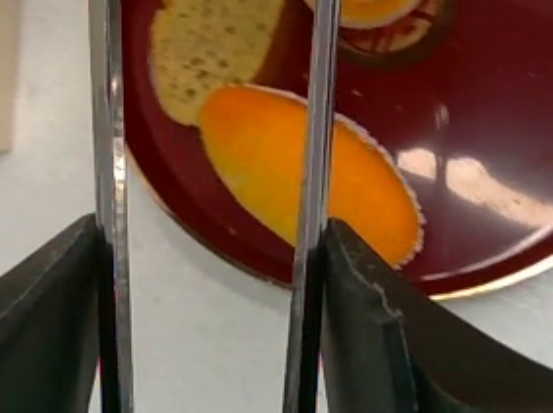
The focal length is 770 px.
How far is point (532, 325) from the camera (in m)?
0.35
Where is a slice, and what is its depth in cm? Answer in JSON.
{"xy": [216, 34], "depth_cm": 39.3}
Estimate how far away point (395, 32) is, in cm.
37.3
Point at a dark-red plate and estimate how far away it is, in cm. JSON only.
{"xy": [534, 126], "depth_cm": 36.1}
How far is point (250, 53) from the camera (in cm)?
38.5
